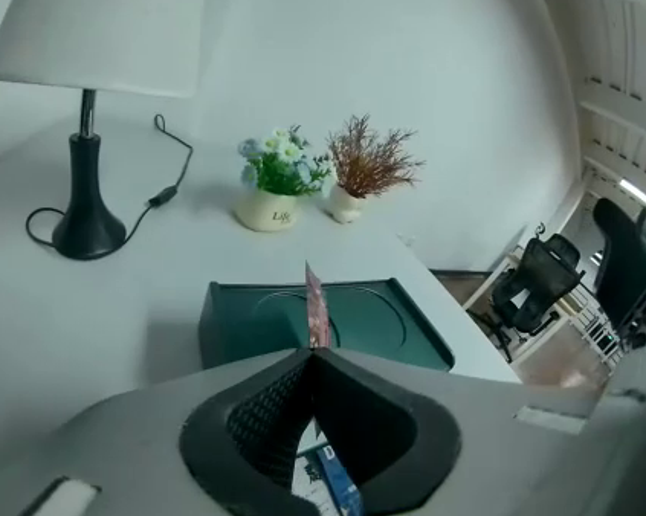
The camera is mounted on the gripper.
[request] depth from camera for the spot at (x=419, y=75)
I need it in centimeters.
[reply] 92 cm
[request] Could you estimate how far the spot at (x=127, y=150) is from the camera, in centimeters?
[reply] 38 cm
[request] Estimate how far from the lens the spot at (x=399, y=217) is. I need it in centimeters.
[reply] 161 cm
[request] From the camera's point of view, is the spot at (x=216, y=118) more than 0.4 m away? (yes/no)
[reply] yes
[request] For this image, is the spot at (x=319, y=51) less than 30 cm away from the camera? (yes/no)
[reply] no
